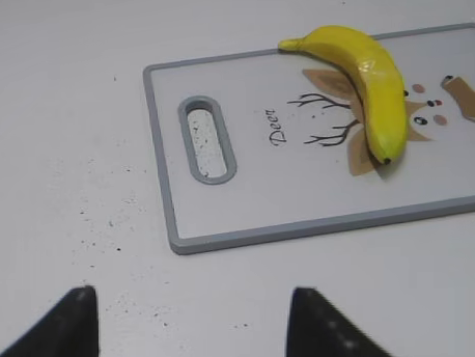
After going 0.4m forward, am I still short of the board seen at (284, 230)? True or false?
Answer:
false
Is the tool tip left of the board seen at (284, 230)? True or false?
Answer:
true
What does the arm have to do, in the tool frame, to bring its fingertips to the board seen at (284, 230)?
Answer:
right 0.076m / down 0.097m / forward 0.263m
